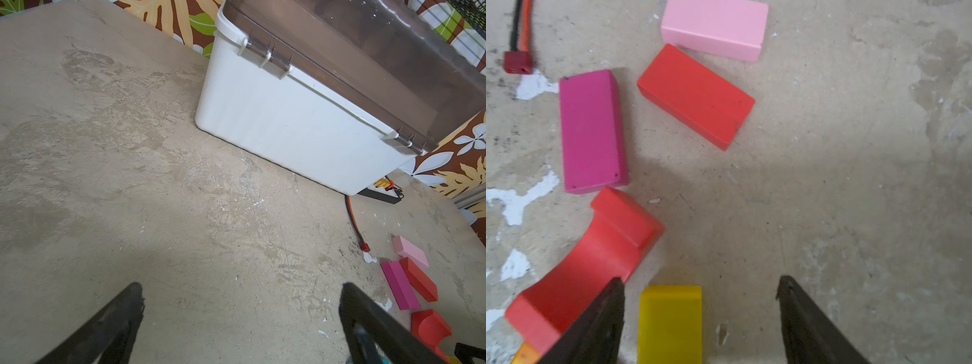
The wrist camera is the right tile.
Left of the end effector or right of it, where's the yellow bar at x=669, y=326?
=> left
